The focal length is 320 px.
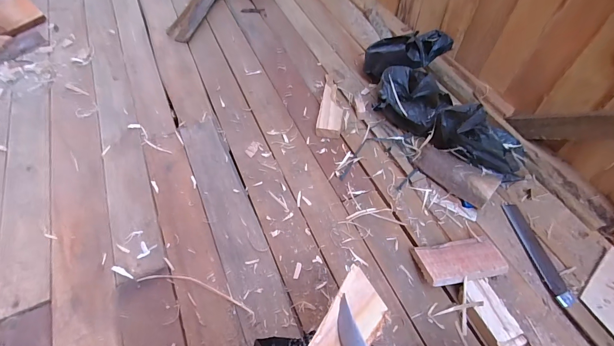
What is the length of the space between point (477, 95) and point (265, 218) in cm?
62.4

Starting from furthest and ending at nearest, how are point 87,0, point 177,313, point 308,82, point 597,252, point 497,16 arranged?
point 87,0, point 308,82, point 497,16, point 597,252, point 177,313

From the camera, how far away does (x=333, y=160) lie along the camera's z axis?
74.4 centimetres

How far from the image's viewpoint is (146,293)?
1.849 ft

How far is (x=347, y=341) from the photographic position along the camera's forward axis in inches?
14.31

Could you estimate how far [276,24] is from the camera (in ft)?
3.501

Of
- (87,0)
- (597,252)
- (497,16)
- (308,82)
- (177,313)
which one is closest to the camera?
(177,313)

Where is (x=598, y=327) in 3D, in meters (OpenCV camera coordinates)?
(0.487, 0.259, 0.528)

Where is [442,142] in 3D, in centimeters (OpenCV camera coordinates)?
(30.7, -6.8, 71.7)

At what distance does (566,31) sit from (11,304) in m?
1.145

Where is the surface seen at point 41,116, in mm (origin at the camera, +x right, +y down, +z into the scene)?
(-672, -143, 799)

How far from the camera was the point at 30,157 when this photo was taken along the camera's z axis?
28.75 inches

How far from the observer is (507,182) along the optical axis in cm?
68.9

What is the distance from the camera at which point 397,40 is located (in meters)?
0.824

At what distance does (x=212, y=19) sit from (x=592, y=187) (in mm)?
1134

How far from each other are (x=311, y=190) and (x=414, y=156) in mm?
256

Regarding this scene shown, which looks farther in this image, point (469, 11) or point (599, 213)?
point (469, 11)

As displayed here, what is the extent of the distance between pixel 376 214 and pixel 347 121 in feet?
0.884

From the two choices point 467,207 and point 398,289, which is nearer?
point 398,289

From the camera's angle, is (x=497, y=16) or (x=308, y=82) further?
(x=308, y=82)

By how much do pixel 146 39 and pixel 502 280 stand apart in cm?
113.3

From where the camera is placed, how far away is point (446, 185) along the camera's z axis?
68.4cm

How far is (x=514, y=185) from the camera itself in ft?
2.268
